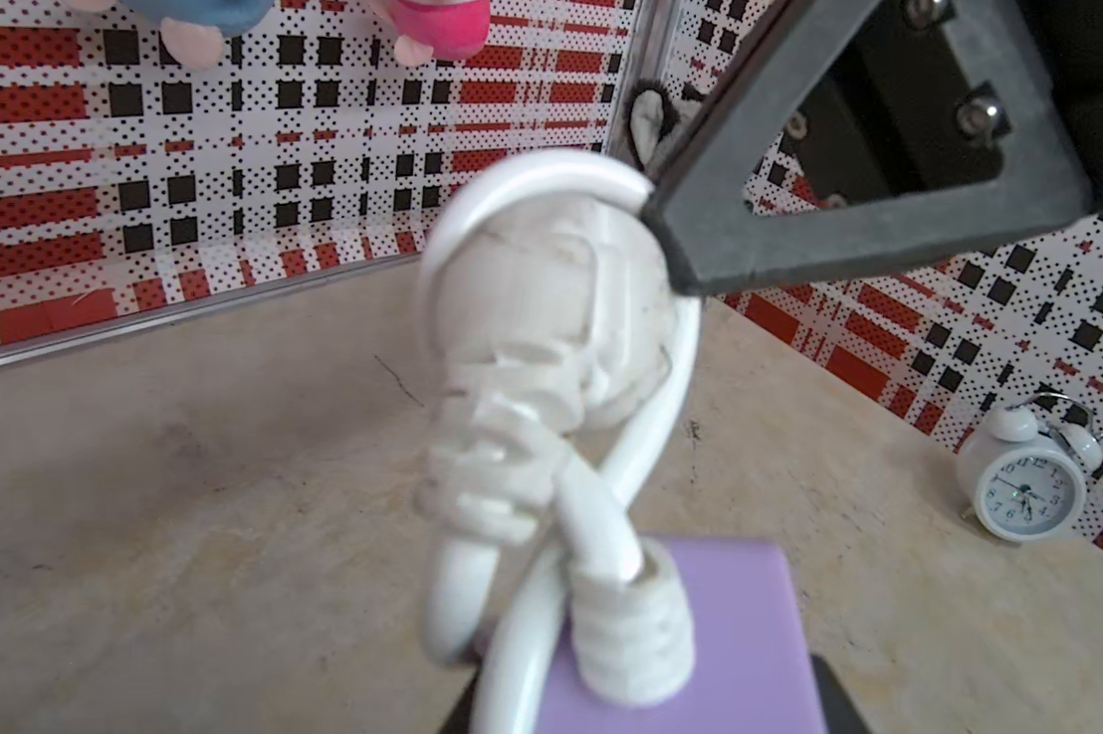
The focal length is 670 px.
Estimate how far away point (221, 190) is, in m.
0.534
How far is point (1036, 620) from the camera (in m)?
0.492
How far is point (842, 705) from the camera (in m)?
0.082
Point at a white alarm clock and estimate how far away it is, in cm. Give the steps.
Pixel: (1025, 462)
Edge pixels: (968, 500), (1093, 435)
Apparent size = sqrt((1093 - 968)^2 + (500 - 435)^2) = 141 px
Real size: about 10.4 cm
Depth = focal length * real size / apparent size = 670 * 10.4 / 141 = 49.4 cm
